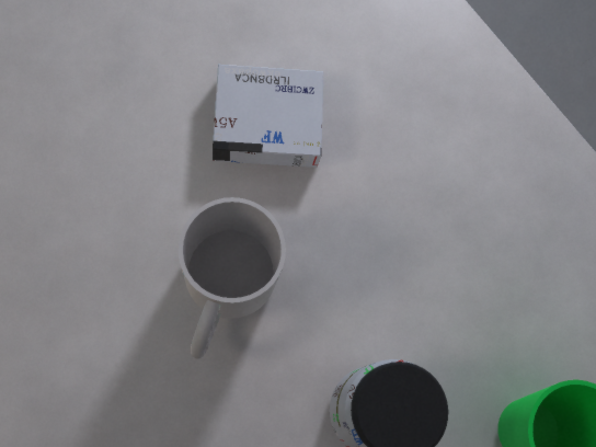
For this image, determine the depth of the jar @ (x=389, y=411).
49.9 centimetres
Estimate depth: the box @ (x=268, y=116).
61.4 centimetres
Which is at a greater distance from the camera, the cup @ (x=568, y=432) or point (x=409, y=394)?
the cup @ (x=568, y=432)
